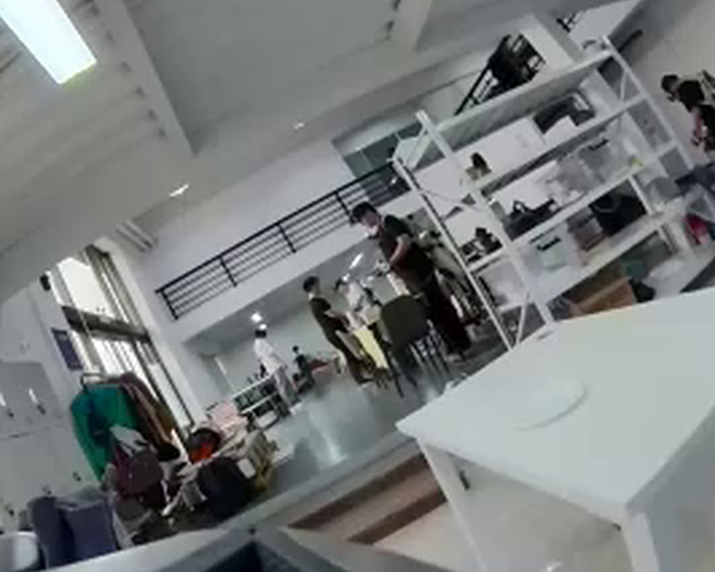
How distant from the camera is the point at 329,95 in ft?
10.607

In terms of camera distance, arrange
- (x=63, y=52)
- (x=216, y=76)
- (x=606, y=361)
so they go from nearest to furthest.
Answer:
(x=606, y=361), (x=63, y=52), (x=216, y=76)

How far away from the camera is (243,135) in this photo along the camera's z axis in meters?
3.020

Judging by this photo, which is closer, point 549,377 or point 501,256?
point 549,377

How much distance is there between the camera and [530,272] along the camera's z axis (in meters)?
2.763

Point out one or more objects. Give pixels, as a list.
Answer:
- table [678, 406]

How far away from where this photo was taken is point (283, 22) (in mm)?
2495

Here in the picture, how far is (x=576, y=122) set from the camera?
301.2cm

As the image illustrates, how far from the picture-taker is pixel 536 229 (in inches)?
104.76

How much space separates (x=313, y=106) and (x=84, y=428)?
3.276 metres

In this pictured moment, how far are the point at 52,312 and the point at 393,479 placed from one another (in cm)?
357.1

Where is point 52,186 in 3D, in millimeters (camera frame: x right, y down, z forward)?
(-2110, -773, 2323)

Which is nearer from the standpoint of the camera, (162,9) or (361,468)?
(162,9)

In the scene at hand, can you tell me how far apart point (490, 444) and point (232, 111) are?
3.082 m

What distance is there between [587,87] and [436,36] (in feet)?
5.019

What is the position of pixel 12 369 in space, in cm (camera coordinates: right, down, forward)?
(-198.0, 46.2, 176.3)

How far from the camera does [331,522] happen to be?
2.290m

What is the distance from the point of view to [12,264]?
2494 millimetres
